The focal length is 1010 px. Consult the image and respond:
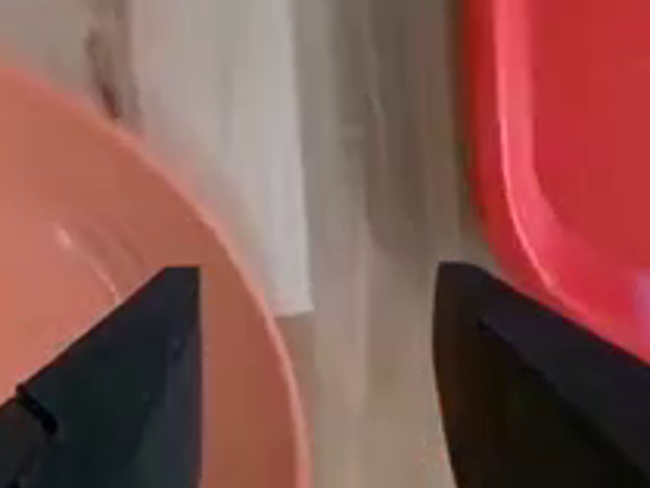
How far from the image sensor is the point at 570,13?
285 mm

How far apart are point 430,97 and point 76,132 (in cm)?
10.0

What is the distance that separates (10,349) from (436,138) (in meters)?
0.135

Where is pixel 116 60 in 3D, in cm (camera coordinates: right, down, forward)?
(-5.7, -5.0, 26.9)

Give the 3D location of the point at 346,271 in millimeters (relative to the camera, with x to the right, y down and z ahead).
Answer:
(6, 7, 297)

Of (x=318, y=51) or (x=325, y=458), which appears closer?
(x=318, y=51)

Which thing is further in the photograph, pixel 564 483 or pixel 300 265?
pixel 300 265

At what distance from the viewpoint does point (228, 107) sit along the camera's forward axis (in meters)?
0.278

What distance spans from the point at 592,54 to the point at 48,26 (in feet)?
0.500

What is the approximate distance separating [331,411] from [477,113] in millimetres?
100

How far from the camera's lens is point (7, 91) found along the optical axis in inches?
9.74

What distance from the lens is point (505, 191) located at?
0.277 meters

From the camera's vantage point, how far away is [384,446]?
0.315 meters

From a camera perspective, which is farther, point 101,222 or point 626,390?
point 101,222

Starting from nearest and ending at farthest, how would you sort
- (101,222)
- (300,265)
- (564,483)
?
(564,483)
(101,222)
(300,265)

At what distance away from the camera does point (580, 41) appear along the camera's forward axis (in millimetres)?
287

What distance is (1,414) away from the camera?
0.070m

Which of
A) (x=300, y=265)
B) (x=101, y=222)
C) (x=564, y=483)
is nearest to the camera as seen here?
(x=564, y=483)

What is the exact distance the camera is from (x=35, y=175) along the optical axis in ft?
0.866

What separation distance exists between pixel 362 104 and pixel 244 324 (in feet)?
0.230

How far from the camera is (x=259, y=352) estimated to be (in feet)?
0.880

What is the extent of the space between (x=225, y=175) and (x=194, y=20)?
4.5cm

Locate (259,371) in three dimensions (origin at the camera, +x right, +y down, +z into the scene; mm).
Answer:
(-18, 33, 270)
